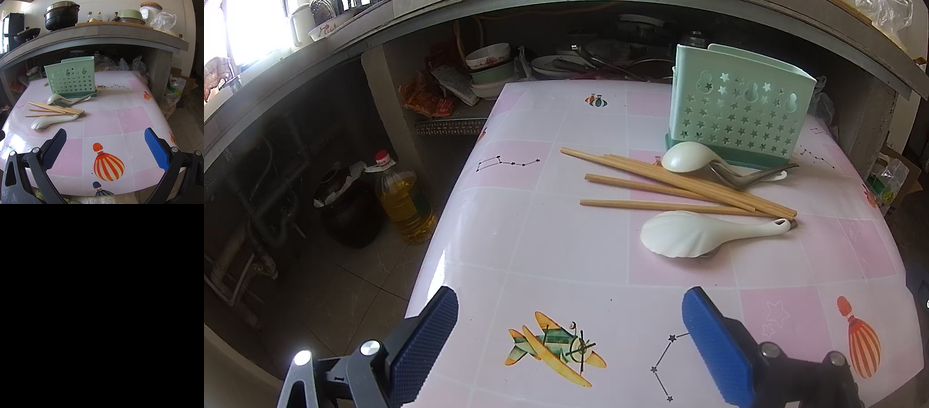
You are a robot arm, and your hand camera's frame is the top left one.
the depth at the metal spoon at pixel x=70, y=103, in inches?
Approx. 12.7 inches
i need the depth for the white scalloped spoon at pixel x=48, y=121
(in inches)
Approx. 9.6 inches
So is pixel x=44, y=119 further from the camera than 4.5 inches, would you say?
Yes
